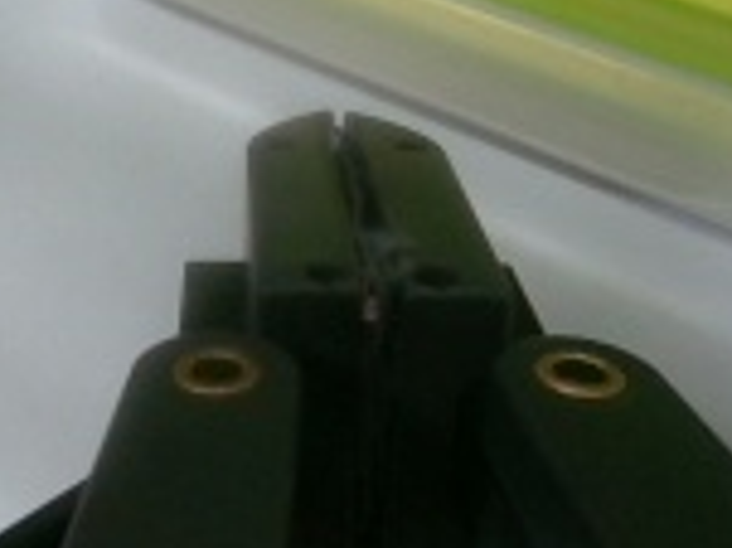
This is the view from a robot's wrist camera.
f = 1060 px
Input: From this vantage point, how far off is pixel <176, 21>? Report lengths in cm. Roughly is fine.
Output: I'd estimate 18 cm.
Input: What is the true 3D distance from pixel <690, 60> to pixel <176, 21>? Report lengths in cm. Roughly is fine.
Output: ~11 cm
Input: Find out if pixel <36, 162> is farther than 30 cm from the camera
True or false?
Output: false
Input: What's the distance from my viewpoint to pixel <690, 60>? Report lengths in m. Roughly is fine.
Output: It's about 0.10 m away.
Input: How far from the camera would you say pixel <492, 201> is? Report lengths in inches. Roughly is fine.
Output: It's roughly 6 in from the lens.
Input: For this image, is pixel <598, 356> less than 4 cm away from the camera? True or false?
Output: false
